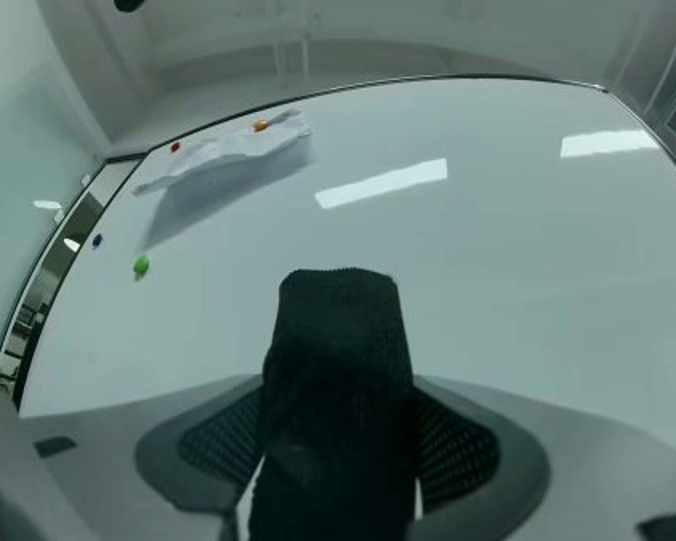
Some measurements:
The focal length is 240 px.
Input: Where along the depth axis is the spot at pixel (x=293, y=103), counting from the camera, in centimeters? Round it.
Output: about 44 centimeters
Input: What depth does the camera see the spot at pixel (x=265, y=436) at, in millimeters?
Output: about 86 millimeters
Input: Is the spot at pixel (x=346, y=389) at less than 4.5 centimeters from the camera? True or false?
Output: false
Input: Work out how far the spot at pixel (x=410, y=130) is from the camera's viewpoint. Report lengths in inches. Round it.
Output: about 11 inches
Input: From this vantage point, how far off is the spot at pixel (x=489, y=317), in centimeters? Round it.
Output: about 15 centimeters
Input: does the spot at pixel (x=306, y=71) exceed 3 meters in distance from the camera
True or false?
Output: false
